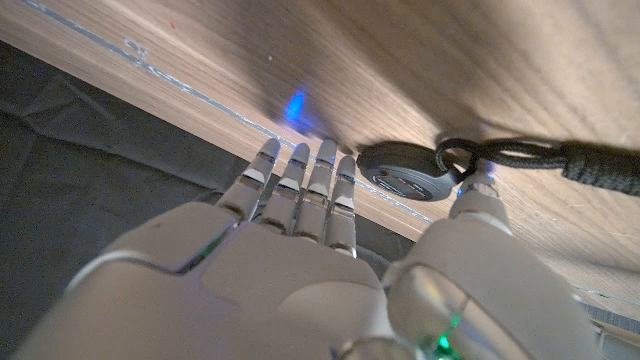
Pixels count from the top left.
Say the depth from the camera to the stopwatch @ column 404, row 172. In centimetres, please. around 13.1 centimetres
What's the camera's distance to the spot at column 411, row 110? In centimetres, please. around 11.0 centimetres
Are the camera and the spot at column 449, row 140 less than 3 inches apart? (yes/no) no
